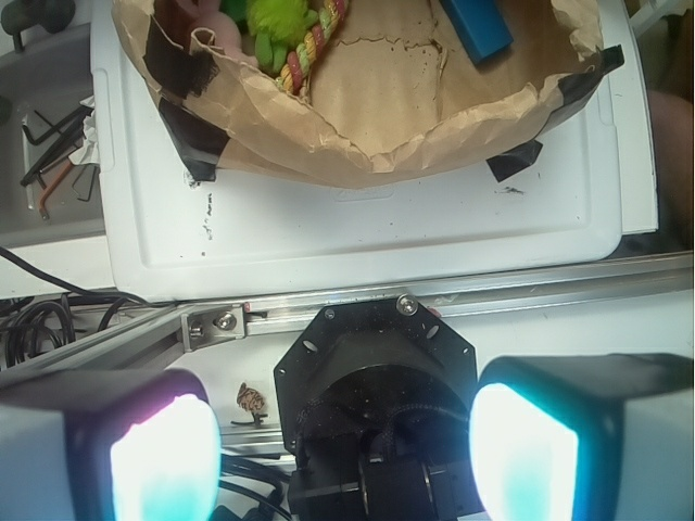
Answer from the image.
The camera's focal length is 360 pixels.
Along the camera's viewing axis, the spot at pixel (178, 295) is 0.277 meters out.
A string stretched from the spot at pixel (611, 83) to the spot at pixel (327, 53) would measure 0.235 meters.
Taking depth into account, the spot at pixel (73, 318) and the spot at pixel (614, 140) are 0.466 meters apart.
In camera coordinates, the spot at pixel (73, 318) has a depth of 0.285 meters.
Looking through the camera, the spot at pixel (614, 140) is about 0.271 meters away.
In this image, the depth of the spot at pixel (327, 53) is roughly 0.276 meters.
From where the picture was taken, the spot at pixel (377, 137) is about 0.282 meters away.
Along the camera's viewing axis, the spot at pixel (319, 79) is 0.278 meters out.
